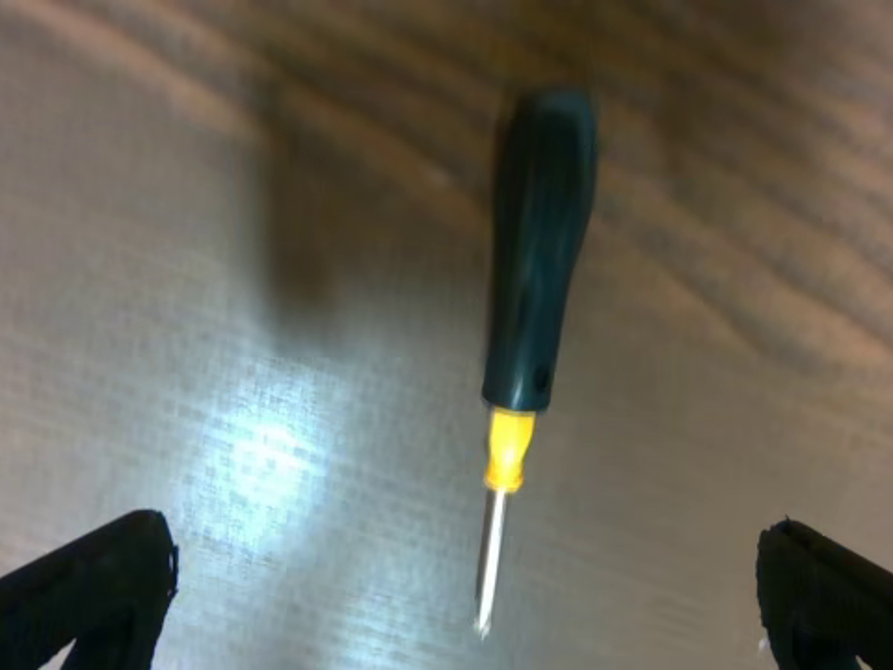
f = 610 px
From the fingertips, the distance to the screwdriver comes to 0.084 m.
